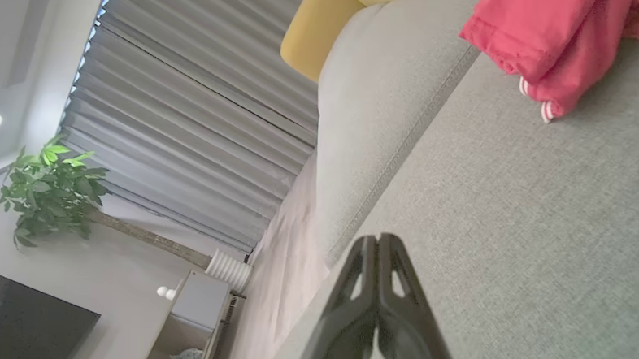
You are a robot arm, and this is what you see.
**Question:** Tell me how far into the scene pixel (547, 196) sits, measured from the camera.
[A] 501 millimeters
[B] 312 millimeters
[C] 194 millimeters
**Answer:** C

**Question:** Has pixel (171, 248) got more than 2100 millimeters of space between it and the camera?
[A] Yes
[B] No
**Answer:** A

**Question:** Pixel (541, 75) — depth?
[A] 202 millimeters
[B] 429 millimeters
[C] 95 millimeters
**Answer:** A

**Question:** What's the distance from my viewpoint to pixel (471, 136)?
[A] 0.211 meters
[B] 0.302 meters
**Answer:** B

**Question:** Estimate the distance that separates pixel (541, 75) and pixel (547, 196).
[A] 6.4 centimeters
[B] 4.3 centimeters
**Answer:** A

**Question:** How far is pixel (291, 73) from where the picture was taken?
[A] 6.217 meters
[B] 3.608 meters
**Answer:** B

